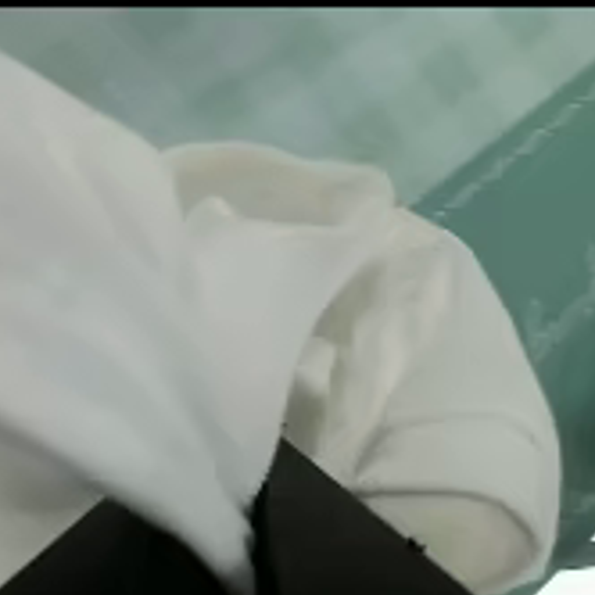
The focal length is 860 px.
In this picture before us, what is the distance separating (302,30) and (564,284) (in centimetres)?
26.0

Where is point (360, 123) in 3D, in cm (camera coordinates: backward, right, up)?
(-60.5, 4.3, 12.1)

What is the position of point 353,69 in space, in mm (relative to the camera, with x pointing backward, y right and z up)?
(-609, 38, 159)

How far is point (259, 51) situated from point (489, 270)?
0.725 feet

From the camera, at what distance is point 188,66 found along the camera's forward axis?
22.64 inches

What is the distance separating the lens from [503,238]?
2.055 ft

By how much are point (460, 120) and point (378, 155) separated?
0.234 feet

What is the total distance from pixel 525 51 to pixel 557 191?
0.107 metres

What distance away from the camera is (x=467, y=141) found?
629 millimetres

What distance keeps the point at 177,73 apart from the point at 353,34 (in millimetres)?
130

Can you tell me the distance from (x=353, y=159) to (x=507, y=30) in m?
0.162

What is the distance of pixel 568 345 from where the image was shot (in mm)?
627

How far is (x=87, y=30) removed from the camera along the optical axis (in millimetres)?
559

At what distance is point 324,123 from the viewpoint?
59.7 cm

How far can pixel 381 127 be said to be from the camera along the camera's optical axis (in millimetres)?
609

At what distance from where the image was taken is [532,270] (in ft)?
2.063

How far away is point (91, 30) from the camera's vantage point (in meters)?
0.560

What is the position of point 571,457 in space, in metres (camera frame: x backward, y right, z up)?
(-0.612, 0.192, -0.112)
